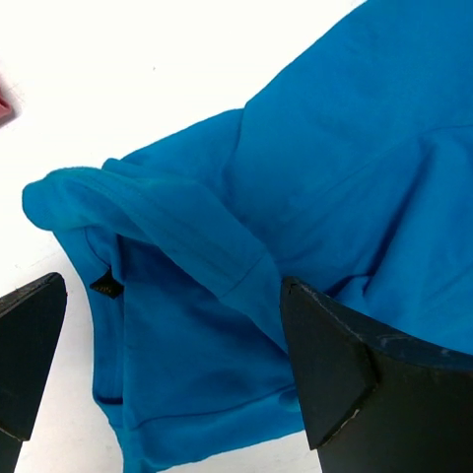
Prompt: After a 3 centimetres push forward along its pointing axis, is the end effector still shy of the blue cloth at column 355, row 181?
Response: yes

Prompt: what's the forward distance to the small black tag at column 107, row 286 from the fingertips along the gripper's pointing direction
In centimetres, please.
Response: 4 centimetres

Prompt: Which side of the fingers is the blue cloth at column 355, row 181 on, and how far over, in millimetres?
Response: right: 94 millimetres

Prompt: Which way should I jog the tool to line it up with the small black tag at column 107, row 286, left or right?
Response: left

